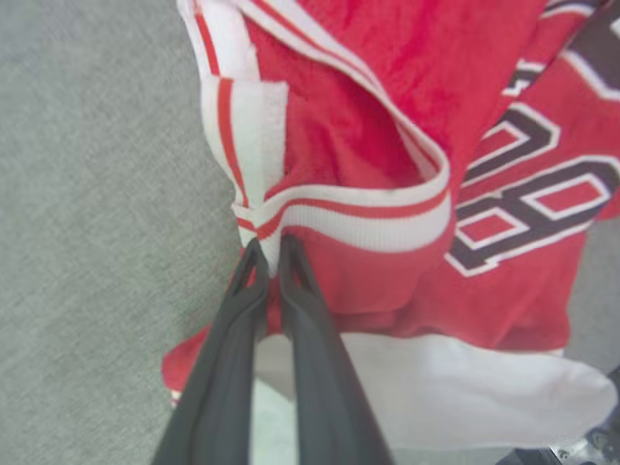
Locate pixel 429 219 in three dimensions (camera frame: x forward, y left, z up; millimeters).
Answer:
(100, -36, 4)

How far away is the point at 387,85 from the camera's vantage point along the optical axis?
117 mm

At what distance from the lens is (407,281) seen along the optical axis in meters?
0.110

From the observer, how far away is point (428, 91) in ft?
0.374

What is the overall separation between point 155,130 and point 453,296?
0.129m

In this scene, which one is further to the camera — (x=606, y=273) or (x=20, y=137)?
(x=606, y=273)

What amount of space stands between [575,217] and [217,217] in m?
0.123

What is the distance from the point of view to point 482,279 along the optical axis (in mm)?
112

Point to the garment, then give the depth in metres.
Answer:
[391,130], 0.117 metres

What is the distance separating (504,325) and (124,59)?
17.6cm

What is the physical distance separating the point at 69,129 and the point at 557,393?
22.2 centimetres

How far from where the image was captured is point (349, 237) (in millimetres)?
102

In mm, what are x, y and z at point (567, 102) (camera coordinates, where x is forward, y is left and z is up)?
(107, -86, 44)

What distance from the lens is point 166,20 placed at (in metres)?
0.119

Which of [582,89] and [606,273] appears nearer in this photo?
[582,89]

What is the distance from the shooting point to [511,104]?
0.114 meters

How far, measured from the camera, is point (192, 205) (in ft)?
0.407
